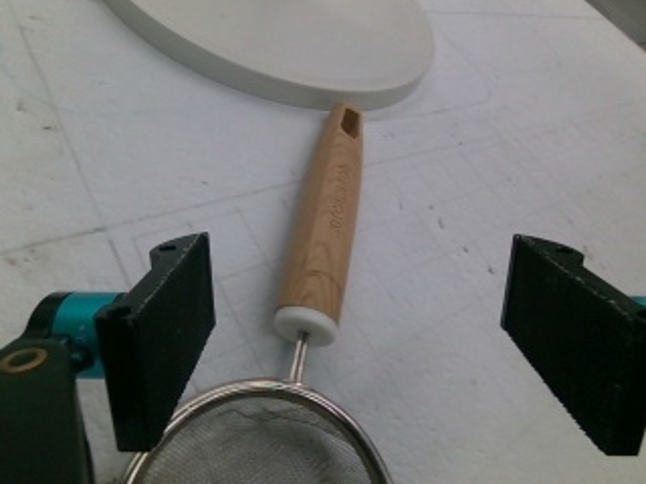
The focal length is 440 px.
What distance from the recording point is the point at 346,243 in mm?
154

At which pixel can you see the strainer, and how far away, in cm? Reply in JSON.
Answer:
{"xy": [279, 428], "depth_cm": 12.5}

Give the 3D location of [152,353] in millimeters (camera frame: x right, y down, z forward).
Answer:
(-28, 18, 70)

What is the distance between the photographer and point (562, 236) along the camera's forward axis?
0.233 metres

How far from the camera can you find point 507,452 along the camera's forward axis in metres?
0.148

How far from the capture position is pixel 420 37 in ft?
0.932

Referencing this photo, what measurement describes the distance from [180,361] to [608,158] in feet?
1.085

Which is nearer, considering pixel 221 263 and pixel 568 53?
pixel 221 263

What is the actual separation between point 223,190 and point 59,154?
0.188 feet

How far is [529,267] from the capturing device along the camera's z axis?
0.309 feet

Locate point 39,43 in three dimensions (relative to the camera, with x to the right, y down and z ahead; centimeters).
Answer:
(-11.6, -8.1, 17.5)

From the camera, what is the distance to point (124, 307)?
0.067 m

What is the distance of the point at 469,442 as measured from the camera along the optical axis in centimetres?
14.5

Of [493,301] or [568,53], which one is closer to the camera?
[493,301]

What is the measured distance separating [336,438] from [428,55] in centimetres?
23.6

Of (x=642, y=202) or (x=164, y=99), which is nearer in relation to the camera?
(x=164, y=99)

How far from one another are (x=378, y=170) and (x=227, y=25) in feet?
0.337

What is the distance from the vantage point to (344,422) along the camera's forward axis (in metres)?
0.129
